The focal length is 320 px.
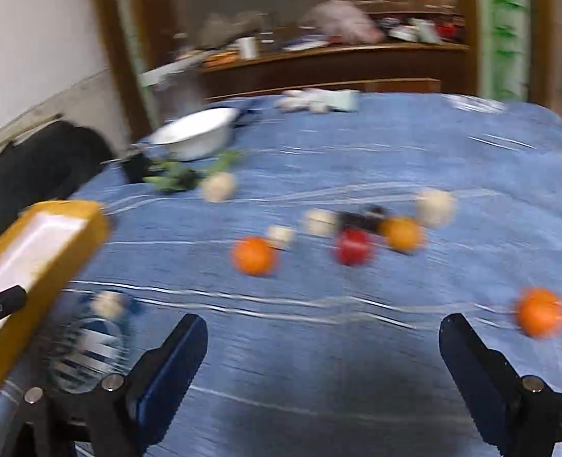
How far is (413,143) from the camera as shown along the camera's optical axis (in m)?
0.41

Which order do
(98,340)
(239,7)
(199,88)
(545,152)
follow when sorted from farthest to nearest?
(239,7) → (199,88) → (545,152) → (98,340)

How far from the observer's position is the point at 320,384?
18.1 cm

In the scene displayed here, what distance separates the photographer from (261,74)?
0.94 metres

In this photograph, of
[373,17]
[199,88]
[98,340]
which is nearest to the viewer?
[98,340]

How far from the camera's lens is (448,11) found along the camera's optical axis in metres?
0.74

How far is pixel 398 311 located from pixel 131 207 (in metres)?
0.38

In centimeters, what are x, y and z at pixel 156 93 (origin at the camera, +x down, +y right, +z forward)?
(-28.9, -27.7, 60.3)

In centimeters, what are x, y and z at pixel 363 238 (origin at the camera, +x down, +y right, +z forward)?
(0.8, 6.6, 24.8)

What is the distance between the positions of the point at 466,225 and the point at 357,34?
780 millimetres

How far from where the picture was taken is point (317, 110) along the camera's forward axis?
56.4 cm

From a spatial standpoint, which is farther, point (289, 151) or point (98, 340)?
point (289, 151)

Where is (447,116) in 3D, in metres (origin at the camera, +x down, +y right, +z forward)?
(-0.194, 0.279, 0.461)

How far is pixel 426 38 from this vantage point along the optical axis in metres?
0.71

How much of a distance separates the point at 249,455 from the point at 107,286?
0.780 ft

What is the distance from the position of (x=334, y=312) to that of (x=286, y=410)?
82 millimetres

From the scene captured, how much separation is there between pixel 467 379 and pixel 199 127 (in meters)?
0.58

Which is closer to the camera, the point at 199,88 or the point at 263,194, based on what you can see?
the point at 263,194

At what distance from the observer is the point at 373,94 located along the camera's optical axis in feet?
1.98

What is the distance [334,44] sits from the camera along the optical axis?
848mm

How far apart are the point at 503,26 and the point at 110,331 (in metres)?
1.24

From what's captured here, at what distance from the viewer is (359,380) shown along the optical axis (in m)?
0.18

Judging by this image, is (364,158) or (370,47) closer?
(364,158)
